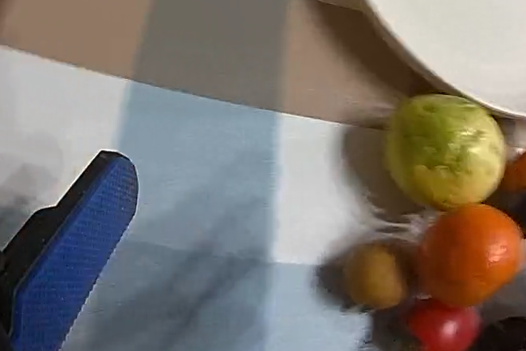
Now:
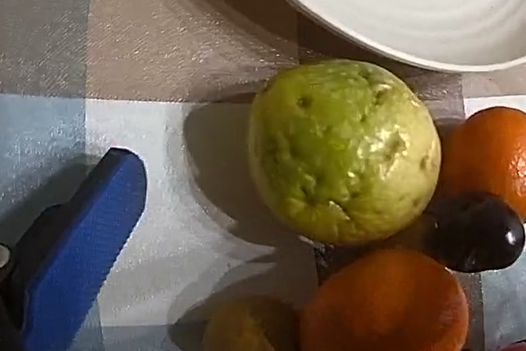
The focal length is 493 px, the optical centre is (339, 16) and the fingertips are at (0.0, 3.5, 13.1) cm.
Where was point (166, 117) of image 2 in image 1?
[330, 132]
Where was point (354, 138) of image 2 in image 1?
[457, 125]
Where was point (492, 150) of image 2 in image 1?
out of view
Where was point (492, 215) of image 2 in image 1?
out of view
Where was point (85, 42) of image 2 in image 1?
[277, 76]
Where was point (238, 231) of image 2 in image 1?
[373, 211]
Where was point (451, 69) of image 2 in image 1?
[511, 114]
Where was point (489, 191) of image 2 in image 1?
out of view
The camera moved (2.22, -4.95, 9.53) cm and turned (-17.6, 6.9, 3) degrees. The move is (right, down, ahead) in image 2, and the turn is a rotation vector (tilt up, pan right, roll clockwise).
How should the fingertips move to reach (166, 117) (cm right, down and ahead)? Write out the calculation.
Match in image 1: (330, 132)
Lens distortion: significant, but it mostly cancels in the depth
Without the rotation = (330, 132) rotated by (17.6, -6.9, -3) degrees = (273, -19)
Disparity in y = -19 - 117 = -136 px
Pixels from centre = -19 - 16 = -35 px
Depth = (focal length * move down - pixels from centre * move ahead) / disparity = (493 * (-4.95) - (-35) * 9.53) / (-136) = (-2440.35 - (-333.55)) / (-136) = -2106.8 / (-136) = 15.5 cm
Right of the camera ~ -5.8 cm
Down from the camera ~ 3.4 cm
From the fingertips = (right, down, depth) - fingertips = (-5.8, 3.4, 15.5) - (0.0, 3.5, 13.1) = (-5.8, -0.1, 2.4) cm
Between the fingers? no
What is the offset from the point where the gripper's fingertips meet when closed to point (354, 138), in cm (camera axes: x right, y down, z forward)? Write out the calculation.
Match in image 1: (457, 125)
Lens distortion: small
Without the rotation = (457, 125) rotated by (17.6, -6.9, -3) degrees = (395, -34)
Disparity in y = -34 - 138 = -172 px
Pixels from centre = -34 - 16 = -50 px
Depth = (focal length * move down - pixels from centre * move ahead) / disparity = (493 * (-4.95) - (-50) * 9.53) / (-172) = (-2440.35 - (-476.5)) / (-172) = -1963.85 / (-172) = 11.4 cm
Right of the camera = (x - centre x) * depth / focal length = (354 - 339) * 11.4 / 493 = 0.3 cm
Down from the camera = (y - centre y) * depth / focal length = (138 - 16) * 11.4 / 493 = 2.8 cm
From the fingertips = (right, down, depth) - fingertips = (0.3, 2.8, 11.4) - (0.0, 3.5, 13.1) = (0.3, -0.7, -1.7) cm
Between the fingers? maybe
